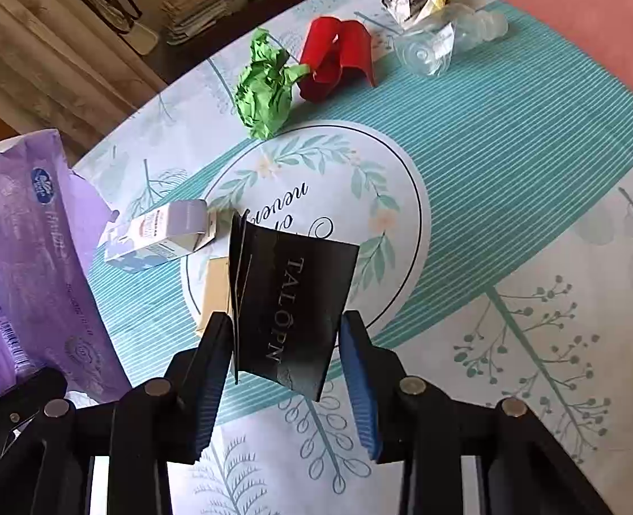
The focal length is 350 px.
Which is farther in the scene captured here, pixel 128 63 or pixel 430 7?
pixel 128 63

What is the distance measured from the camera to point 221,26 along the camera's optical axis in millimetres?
872

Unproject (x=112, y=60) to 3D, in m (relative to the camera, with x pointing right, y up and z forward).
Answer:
(-0.565, 0.543, 0.733)

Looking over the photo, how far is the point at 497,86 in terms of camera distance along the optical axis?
9.24 inches

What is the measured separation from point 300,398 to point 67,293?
0.148 metres

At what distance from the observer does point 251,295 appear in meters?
0.121

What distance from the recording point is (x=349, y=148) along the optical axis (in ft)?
0.872

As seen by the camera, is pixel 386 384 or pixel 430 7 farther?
pixel 430 7

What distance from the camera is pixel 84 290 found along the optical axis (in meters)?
0.122

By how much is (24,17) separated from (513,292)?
102.7cm

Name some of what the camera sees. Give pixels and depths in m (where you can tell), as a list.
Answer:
- crushed clear bottle [449, 38]
- teal-striped leaf-print cloth [522, 188]: 0.201 m
- beige box [217, 290]: 0.230 m
- small lilac carton [160, 236]: 0.257 m
- black folded tag [296, 313]: 0.125 m
- red scrap [336, 55]: 0.266 m

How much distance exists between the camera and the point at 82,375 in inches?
5.33

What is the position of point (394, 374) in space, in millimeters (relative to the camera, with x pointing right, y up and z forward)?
(22, -32, 91)

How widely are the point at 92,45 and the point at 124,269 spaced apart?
798 millimetres

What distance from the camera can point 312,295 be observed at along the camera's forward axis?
12.6 centimetres

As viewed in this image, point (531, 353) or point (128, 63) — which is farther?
point (128, 63)

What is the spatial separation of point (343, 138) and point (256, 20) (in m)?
0.888

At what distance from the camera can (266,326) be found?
0.406ft
